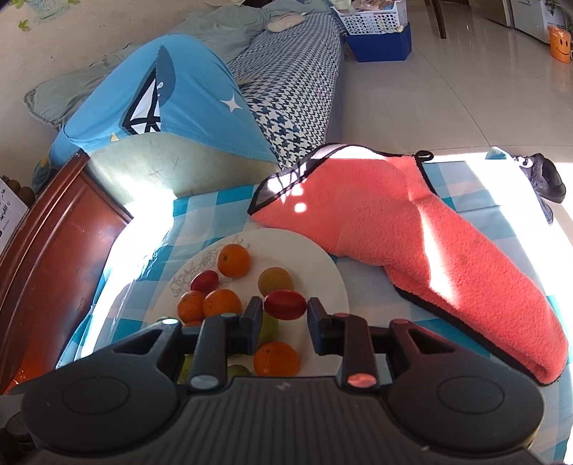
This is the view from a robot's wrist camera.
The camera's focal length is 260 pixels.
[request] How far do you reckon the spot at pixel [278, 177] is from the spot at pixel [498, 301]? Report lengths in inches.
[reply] 10.5
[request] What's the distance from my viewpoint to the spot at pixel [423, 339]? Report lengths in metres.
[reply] 0.074
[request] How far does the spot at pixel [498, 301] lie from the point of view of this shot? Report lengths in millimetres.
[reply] 118
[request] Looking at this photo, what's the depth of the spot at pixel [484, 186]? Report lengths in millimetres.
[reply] 202
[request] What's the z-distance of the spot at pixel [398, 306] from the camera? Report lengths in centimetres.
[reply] 17.6
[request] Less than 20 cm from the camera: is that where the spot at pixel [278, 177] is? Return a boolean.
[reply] false
